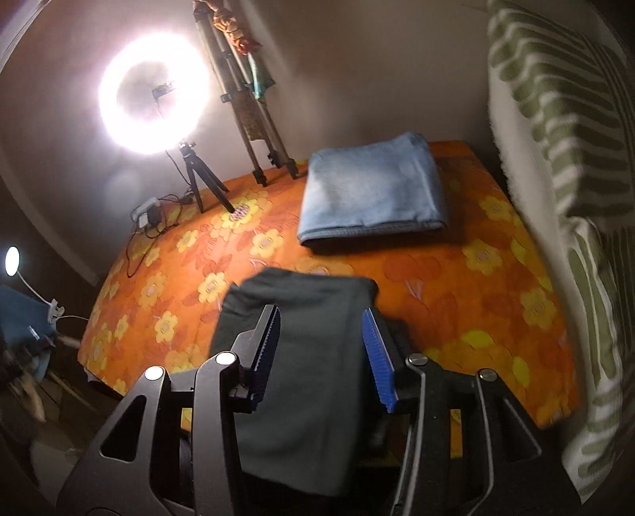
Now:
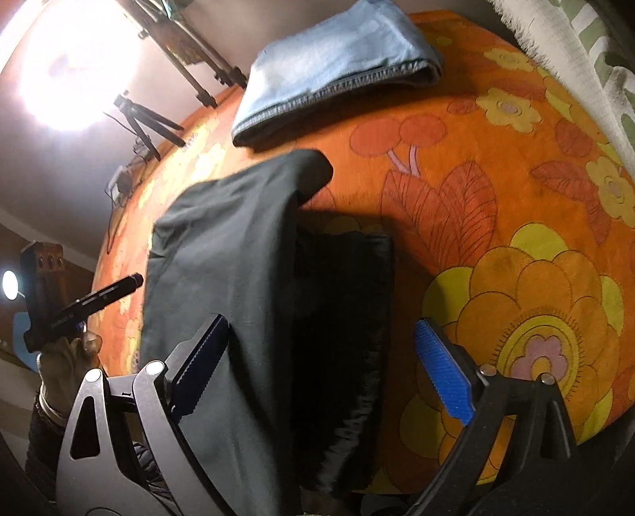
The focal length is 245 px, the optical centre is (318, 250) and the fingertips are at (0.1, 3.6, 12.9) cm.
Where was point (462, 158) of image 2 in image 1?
[446, 291]
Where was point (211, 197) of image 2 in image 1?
[291, 285]
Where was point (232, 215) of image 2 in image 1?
[317, 307]
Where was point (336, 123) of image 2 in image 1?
[374, 250]
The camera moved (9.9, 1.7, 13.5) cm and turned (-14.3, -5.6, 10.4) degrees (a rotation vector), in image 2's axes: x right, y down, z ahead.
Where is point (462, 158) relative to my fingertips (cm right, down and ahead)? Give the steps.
Same point in image 1: (446, 291)
Lens distortion: too large to triangulate
Estimated depth ~ 15.2 cm
Right of the camera ~ 10.9 cm
Down from the camera ~ -7.0 cm
Offset = (right, down, depth) - fingertips = (10.9, -7.0, 15.2) - (0.1, 3.6, 12.9) = (10.8, -10.6, 2.3) cm
Would the fingertips close on that exact spot? no
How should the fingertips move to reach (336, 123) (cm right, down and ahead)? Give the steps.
Same point in image 1: (374, 250)
Lens distortion: large, but it has little effect on this depth
Without the rotation = (374, 250) rotated by (14.3, 5.6, -10.4) degrees = (396, 174)
Shift in x = 396 - 336 = 60 px
Pixels from centre = 396 - 318 = 78 px
Depth = (focal length * move right - pixels from centre * move ahead) / shift = (245 * 9.9 - 78 * 13.5) / 60 = (2425.5 - 1053) / 60 = 1372.5 / 60 = 22.9 cm
Right of the camera ~ 1.9 cm
Down from the camera ~ -13.2 cm
Offset = (right, down, depth) - fingertips = (1.9, -13.2, 22.9) - (0.1, 3.6, 12.9) = (1.8, -16.8, 10.0) cm
Would the fingertips close on that exact spot? no
